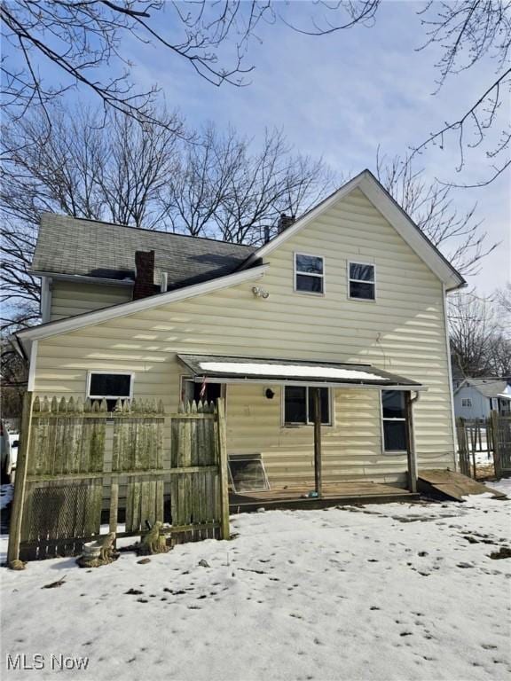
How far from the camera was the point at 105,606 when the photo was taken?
3643 mm

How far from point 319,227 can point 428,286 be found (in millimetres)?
3504

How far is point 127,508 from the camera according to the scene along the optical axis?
539 centimetres

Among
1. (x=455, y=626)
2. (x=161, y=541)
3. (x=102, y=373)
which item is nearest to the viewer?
(x=455, y=626)

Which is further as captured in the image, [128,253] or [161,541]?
[128,253]

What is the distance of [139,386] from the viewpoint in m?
8.38

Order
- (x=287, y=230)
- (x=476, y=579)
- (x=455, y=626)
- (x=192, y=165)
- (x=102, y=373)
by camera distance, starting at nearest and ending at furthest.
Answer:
(x=455, y=626) < (x=476, y=579) < (x=102, y=373) < (x=287, y=230) < (x=192, y=165)

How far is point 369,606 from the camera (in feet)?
12.0

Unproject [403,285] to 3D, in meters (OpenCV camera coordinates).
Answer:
(3.94, -1.46, 11.38)

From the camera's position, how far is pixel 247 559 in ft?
16.2

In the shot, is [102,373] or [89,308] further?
[89,308]

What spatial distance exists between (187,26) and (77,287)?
23.8 ft

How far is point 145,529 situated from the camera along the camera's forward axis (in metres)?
5.36

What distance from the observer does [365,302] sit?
35.6ft

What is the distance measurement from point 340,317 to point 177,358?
13.9 feet

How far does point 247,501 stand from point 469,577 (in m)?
4.18

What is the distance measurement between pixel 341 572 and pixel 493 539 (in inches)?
110

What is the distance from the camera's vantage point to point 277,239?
10.2 meters

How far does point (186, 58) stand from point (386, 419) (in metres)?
8.76

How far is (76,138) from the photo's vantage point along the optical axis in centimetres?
2267

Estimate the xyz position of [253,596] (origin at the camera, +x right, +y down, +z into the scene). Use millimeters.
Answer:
(-20, 2308, 3844)

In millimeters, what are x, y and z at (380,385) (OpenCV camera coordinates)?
(2586, 929, 8844)

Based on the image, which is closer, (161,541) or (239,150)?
(161,541)
